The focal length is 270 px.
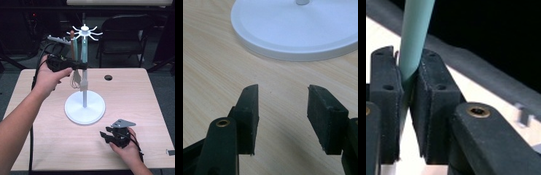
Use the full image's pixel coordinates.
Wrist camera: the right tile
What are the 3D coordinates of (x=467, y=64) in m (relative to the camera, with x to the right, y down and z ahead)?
(0.070, -0.126, 1.520)

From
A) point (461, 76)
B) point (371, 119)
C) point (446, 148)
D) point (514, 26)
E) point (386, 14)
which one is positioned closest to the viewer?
point (371, 119)

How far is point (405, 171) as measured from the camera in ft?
1.382

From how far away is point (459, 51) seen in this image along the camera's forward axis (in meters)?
1.551

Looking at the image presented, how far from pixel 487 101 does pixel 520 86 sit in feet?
3.349

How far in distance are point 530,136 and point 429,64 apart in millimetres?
517

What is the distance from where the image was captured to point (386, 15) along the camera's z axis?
140.3cm

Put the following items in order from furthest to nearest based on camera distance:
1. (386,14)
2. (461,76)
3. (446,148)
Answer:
(386,14)
(461,76)
(446,148)

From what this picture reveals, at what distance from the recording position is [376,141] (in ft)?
0.207

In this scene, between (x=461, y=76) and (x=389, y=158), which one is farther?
(x=461, y=76)

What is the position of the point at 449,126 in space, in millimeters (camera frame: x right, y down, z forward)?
(-2, 12, 86)

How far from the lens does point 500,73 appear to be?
1.582 m

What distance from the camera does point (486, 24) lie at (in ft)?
4.287

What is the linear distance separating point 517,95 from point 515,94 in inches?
0.57

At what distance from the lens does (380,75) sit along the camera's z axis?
3.47 inches

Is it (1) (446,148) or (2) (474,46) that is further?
(2) (474,46)

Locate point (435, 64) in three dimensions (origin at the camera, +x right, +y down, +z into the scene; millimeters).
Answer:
(-7, -8, 100)

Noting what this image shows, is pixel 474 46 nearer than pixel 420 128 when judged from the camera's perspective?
No

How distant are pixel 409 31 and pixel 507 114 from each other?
530mm

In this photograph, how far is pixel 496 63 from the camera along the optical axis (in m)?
1.468

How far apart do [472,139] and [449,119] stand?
18mm

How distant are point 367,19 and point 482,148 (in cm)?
58.3

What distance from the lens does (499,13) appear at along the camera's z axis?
1240 mm
